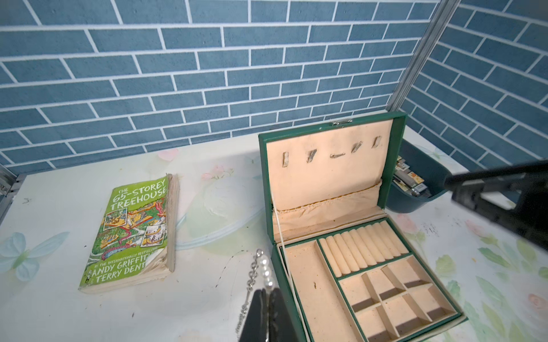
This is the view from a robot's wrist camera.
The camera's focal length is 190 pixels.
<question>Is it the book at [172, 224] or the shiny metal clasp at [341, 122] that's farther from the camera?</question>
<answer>The book</answer>
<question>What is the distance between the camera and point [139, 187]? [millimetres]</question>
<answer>410 mm</answer>
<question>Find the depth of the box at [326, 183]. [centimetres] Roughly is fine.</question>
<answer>31 cm</answer>
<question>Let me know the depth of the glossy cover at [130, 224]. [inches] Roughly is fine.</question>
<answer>14 in</answer>
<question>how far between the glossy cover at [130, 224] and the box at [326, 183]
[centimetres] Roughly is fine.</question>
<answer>36 cm</answer>
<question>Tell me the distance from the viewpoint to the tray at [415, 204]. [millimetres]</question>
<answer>397 mm</answer>
